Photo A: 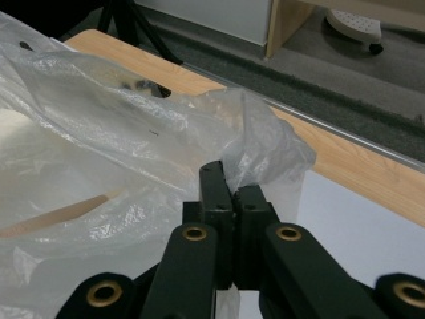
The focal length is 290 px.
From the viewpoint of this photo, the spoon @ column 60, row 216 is 0.3 m away.
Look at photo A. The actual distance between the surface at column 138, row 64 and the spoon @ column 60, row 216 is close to 0.4 m.
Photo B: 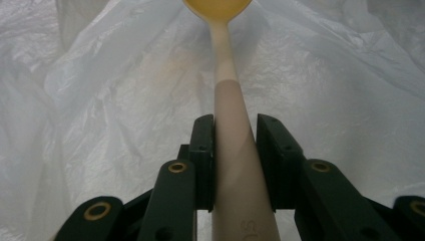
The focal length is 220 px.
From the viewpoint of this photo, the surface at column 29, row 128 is 0.2 m away.
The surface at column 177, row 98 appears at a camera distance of 0.2 m.
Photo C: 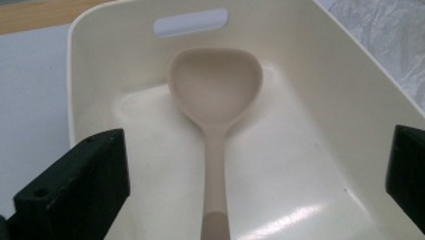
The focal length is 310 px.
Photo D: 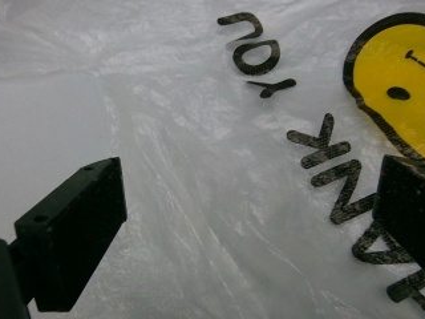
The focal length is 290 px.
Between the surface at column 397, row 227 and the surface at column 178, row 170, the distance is 0.1 m.
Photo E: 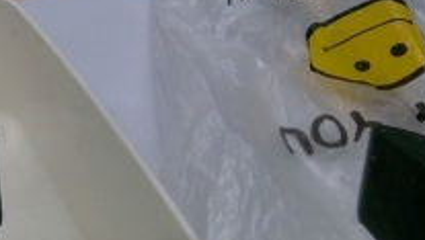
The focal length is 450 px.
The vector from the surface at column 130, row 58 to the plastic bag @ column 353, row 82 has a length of 0.2 m.
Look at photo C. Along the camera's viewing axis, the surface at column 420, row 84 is 0.3 m out.
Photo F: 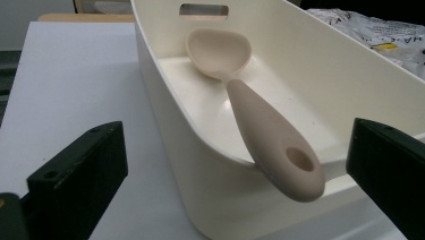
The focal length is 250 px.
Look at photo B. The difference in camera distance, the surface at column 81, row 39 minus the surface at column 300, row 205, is 0.2 m.
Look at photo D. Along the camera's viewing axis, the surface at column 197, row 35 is 0.2 m out.
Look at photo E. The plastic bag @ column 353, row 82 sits 0.4 m from the camera.
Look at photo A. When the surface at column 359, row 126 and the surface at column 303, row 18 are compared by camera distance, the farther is the surface at column 303, row 18.
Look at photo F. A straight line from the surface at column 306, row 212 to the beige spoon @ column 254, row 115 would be 0.1 m long.
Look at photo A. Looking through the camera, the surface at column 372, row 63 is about 1.5 m away.
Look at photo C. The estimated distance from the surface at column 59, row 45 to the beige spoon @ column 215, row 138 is 0.2 m.
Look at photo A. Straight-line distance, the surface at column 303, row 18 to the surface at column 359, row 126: 0.8 m.
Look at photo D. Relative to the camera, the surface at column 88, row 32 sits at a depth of 0.2 m.
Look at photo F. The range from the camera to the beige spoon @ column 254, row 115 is 0.1 m.
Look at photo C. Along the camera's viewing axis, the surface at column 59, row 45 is 0.3 m out.
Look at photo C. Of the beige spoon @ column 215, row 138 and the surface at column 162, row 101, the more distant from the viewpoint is the surface at column 162, row 101.
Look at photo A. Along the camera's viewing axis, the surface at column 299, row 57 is 1.6 m out.
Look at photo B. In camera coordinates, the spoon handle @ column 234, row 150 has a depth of 0.1 m.
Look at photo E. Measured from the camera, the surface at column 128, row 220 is 0.2 m away.
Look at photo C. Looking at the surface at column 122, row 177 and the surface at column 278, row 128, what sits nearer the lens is the surface at column 122, row 177.
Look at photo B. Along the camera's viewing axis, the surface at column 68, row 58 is 0.2 m out.
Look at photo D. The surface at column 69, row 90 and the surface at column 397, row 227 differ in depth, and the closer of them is the surface at column 397, row 227.
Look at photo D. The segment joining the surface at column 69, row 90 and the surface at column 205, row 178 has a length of 0.1 m.
